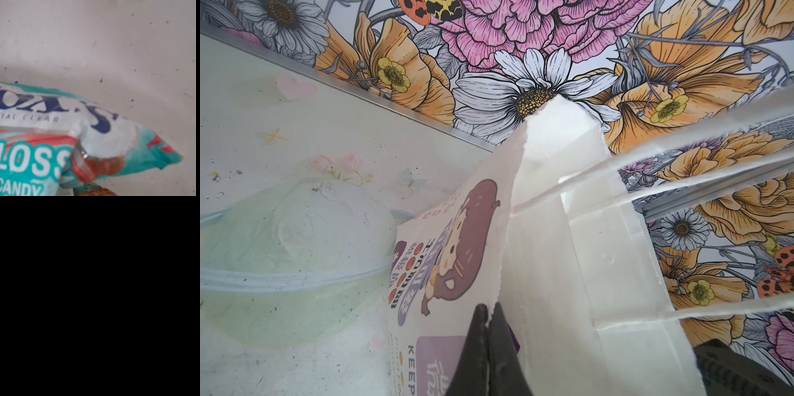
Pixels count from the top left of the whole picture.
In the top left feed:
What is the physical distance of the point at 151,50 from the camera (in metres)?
0.19

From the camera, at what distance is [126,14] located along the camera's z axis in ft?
0.61

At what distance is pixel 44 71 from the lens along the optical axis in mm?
152

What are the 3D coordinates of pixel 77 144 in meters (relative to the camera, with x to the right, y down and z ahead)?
(-0.007, 0.015, 0.076)

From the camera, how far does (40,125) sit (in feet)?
0.25

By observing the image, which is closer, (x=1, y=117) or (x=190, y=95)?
(x=1, y=117)

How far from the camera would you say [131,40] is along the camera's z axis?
0.18 m

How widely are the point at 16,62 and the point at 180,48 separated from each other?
0.398 ft

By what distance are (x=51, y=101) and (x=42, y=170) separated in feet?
0.09

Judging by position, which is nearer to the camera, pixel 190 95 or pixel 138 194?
pixel 138 194

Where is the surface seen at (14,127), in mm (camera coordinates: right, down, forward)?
(-31, 10, 76)

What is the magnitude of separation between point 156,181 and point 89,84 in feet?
0.26

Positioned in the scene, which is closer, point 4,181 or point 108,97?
point 4,181

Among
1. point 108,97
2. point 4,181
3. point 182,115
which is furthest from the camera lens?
point 182,115

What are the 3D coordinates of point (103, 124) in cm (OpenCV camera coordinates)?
(0.1, 0.9, 8.4)

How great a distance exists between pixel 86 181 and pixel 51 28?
0.364 ft

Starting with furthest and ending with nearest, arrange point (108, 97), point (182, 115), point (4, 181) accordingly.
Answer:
point (182, 115), point (108, 97), point (4, 181)

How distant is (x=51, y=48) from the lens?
0.16 meters

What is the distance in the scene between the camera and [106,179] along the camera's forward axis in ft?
0.51

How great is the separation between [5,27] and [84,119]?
104 mm

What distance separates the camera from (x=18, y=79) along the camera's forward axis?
143mm

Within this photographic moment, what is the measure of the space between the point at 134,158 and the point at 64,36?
4.02 inches

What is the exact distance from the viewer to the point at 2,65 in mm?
141
